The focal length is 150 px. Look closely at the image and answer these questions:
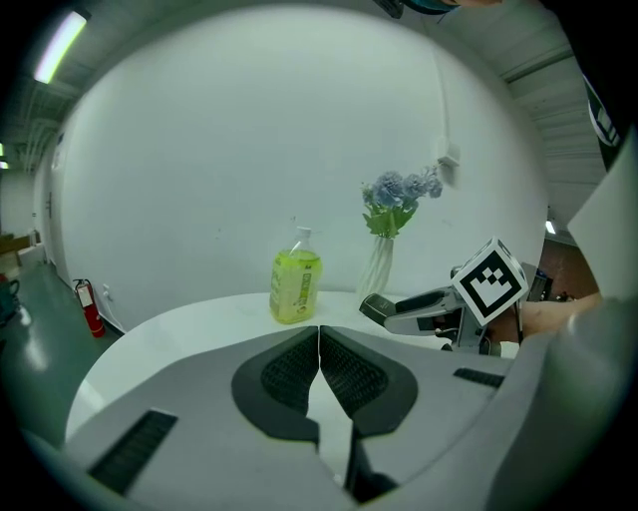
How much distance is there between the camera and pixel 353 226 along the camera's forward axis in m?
0.47

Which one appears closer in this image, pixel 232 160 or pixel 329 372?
pixel 329 372

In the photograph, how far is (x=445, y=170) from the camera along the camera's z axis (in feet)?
1.45

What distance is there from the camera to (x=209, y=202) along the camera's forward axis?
421 mm

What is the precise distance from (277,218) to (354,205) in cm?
24.4

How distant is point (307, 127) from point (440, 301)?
0.55 metres

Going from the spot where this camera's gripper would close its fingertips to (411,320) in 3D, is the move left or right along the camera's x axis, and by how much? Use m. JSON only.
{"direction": "right", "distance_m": 0.125}

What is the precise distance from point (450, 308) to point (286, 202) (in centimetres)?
45.3

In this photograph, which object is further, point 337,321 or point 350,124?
point 350,124

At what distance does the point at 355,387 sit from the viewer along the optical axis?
0.216ft

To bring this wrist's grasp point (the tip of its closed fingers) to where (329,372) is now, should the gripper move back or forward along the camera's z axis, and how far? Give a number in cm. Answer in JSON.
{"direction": "back", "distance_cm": 2.2}

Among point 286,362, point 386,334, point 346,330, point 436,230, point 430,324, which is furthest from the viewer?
point 436,230

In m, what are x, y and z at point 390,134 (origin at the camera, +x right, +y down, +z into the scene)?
(0.250, -0.403, 0.405)

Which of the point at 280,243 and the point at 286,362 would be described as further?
the point at 280,243

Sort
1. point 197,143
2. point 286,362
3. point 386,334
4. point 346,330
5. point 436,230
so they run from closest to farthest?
point 286,362 → point 346,330 → point 386,334 → point 197,143 → point 436,230

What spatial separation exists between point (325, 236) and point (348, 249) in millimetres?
88

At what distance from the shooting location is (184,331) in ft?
0.70

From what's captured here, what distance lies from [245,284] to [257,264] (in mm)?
89

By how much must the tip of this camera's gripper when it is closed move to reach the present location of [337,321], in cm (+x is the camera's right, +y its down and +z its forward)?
(4.2, 11.6, 23.7)

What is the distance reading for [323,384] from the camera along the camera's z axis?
0.19 meters

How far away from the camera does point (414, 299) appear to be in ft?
0.80

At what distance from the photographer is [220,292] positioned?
49.1 centimetres

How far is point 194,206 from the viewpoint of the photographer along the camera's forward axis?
419 mm

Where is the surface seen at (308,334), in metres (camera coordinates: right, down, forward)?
(-0.006, 0.055, 0.093)

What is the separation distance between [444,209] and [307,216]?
0.53m

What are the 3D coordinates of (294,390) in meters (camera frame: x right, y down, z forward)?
(-0.013, 0.084, 0.072)

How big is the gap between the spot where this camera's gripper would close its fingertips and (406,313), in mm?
159
